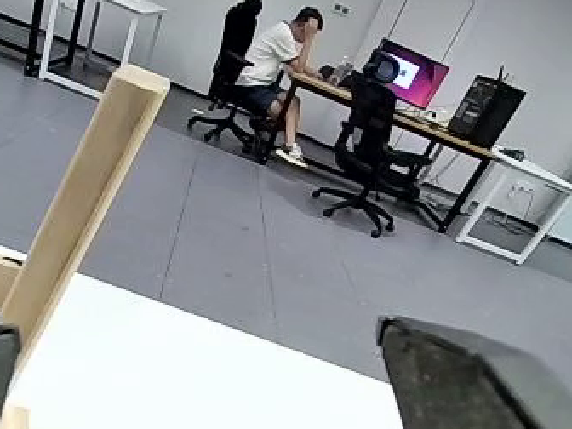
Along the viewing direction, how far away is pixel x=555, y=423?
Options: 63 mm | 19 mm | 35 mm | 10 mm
63 mm
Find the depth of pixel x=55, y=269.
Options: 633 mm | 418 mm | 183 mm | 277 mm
183 mm
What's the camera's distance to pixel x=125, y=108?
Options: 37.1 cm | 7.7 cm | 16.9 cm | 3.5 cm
16.9 cm
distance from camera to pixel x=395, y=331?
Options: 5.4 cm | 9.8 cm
9.8 cm
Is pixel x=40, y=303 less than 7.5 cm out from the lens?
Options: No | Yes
No
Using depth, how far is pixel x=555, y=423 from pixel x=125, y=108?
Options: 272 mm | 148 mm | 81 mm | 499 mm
148 mm
